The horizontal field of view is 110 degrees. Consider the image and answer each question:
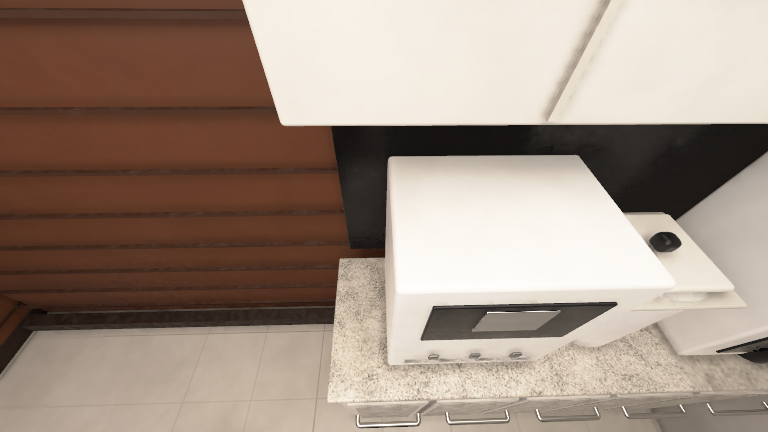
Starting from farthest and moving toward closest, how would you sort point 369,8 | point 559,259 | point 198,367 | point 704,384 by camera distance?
point 198,367 > point 704,384 > point 559,259 > point 369,8

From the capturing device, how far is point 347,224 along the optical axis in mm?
1341

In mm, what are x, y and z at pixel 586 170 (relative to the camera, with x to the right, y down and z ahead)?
(613, -138, 821)

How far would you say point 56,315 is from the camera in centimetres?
209.1

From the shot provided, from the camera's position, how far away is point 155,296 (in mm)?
2052

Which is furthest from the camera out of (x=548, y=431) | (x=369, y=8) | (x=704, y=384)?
(x=548, y=431)

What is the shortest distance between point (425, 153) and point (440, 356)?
76.5 cm

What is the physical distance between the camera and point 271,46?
0.41 metres

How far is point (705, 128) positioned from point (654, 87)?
0.83 m

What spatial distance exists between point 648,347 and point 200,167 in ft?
6.74

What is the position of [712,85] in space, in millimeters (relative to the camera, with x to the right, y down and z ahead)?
(582, -231, 481)

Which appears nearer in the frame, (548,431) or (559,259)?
(559,259)

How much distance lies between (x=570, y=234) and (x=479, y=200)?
22.8 centimetres

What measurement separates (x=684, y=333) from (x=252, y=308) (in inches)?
103.14

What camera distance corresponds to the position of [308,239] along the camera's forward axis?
1.53m

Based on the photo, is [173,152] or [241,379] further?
[241,379]

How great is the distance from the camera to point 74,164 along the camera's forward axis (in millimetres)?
1090

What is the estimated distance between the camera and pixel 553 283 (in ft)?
1.91

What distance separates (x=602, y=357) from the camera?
1.15 m

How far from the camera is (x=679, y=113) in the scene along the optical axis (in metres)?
0.52

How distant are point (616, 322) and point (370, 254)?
3.818ft

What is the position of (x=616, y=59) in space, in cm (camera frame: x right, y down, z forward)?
(38.0, -25.6, 44.3)

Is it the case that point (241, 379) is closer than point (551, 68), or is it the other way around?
point (551, 68)
